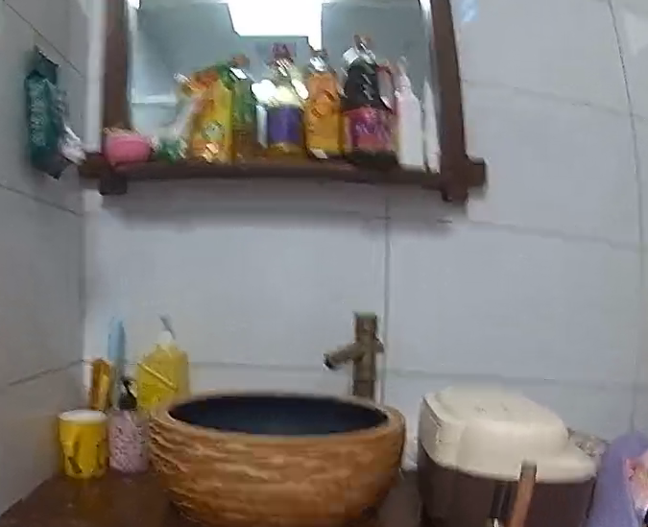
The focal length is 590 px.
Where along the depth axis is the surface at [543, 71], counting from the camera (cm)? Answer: 118.9 cm
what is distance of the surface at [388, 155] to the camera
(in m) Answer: 1.034 m
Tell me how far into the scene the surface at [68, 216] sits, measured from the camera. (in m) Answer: 1.027 m
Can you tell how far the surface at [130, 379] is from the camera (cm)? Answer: 104.7 cm
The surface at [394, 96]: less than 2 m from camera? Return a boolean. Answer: true
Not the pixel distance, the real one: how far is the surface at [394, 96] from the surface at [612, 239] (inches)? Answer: 21.7 in
